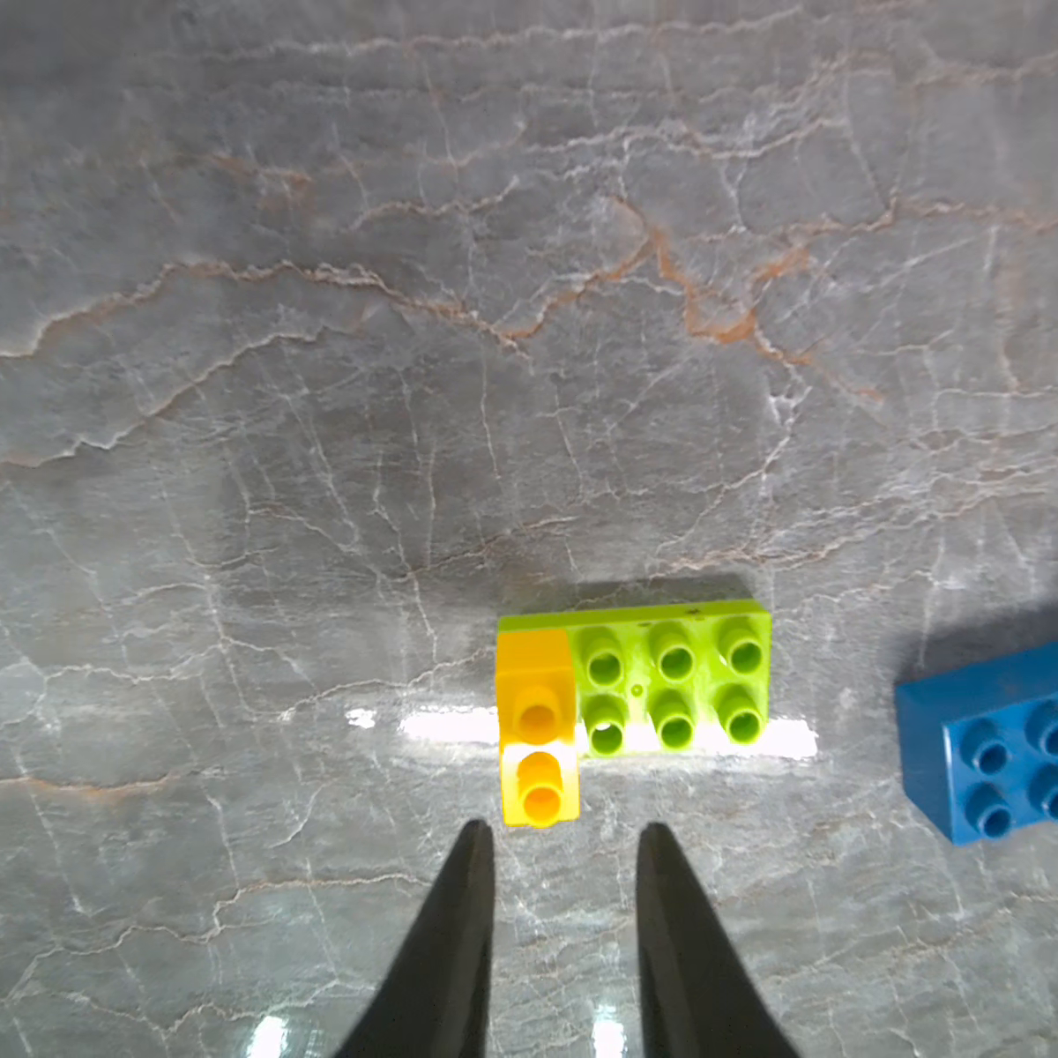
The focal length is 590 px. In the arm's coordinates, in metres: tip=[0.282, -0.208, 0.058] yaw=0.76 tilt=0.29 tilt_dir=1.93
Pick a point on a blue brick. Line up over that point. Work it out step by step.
Blue brick: pixel (1022, 729)
Going straight down, the gripper lands at: (545, 779)
Gap right in the picture ≈ 0.111 m
Gap up in the picture ≈ -0.002 m
Picture right, in the arm's axes = (cos(yaw), sin(yaw)) = (cos(0.76), sin(0.76)) = (0.725, 0.689)
Picture up, in the arm's axes = (-sin(yaw), cos(yaw)) = (-0.689, 0.725)
Move = gap right · picture right + gap up · picture up = 0.111 · (0.725, 0.689) + (-0.002) · (-0.689, 0.725) = (0.082, 0.075) m
Target = tip + move = (0.282, -0.208) + (0.082, 0.075) = (0.364, -0.133) m
Distance to move = √(0.082² + 0.075²) = 0.111 m
Lined up already (within 0.02 m)? 0.111 ≥ 0.02, so no
